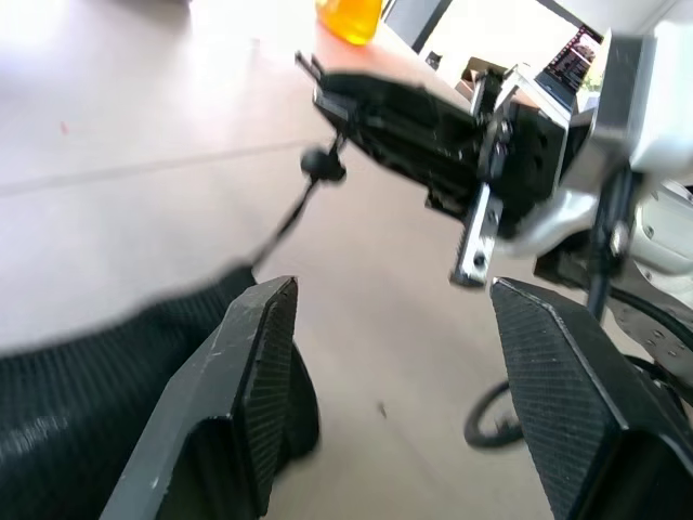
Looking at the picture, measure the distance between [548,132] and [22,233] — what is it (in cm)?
26.9

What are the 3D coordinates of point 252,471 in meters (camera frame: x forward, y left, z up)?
(0.065, 0.015, -0.032)

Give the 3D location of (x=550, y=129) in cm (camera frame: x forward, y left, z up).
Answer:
(18.2, -8.8, 5.7)

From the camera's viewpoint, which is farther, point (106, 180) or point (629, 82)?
point (106, 180)

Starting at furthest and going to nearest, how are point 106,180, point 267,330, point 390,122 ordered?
point 106,180 → point 390,122 → point 267,330

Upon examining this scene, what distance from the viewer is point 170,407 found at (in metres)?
0.063

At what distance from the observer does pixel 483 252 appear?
181mm

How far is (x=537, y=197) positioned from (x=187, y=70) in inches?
14.32

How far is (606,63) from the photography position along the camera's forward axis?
127mm

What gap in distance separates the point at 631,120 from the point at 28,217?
28.5 centimetres

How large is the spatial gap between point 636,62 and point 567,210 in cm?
6.8

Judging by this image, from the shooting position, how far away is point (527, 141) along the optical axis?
17.9 cm

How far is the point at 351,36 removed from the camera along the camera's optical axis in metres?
0.613

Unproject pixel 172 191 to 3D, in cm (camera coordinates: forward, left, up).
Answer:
(29.6, 12.2, 4.9)

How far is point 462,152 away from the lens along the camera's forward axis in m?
0.187

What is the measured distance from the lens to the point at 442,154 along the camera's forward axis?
0.608ft

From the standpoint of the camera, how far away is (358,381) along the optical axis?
10.36 inches

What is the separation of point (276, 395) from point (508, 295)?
57 mm

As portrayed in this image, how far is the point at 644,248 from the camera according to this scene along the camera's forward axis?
0.620ft

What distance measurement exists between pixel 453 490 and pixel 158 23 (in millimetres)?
505

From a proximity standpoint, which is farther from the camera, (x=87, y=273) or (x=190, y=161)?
(x=190, y=161)

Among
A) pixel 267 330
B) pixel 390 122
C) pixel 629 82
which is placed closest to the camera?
pixel 267 330

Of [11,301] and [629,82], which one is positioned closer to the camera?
[629,82]
